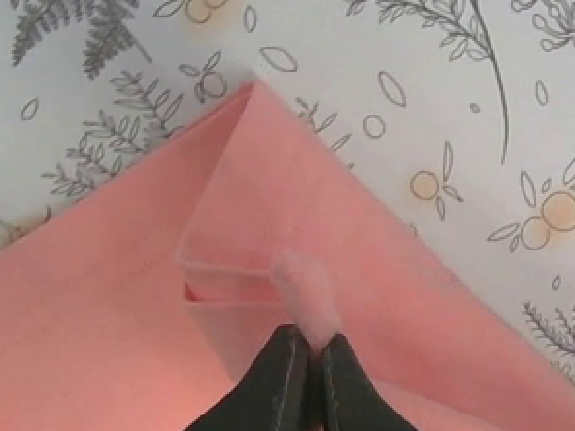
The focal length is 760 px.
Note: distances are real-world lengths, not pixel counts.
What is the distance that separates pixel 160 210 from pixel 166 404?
2.22 inches

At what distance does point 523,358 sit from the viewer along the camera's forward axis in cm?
22.7

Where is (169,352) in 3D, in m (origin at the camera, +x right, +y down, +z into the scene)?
(-0.033, 0.039, 0.216)

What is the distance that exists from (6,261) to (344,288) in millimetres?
94

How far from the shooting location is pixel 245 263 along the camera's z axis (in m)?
0.211

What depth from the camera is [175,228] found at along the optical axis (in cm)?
21.1

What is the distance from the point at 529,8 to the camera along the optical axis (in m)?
0.210

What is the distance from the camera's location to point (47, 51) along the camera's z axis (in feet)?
0.666

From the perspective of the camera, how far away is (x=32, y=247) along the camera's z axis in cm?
21.1

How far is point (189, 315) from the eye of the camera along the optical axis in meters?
0.215

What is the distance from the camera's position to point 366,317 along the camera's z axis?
0.217 metres

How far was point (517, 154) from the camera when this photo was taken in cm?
21.7

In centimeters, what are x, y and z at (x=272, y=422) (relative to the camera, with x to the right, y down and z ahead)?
(-0.2, 2.6, 9.5)

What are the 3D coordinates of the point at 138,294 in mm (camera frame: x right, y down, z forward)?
(-41, 22, 213)

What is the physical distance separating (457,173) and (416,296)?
3.7 cm

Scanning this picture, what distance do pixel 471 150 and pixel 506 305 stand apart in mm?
49

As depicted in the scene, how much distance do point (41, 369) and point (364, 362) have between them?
0.301ft

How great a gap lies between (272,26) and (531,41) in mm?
72
